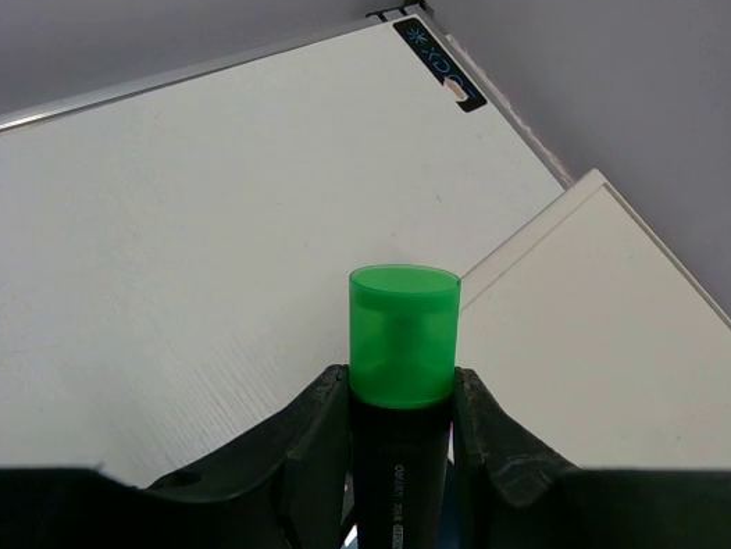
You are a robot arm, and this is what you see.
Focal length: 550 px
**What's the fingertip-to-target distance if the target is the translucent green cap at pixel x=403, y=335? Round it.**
1 inch

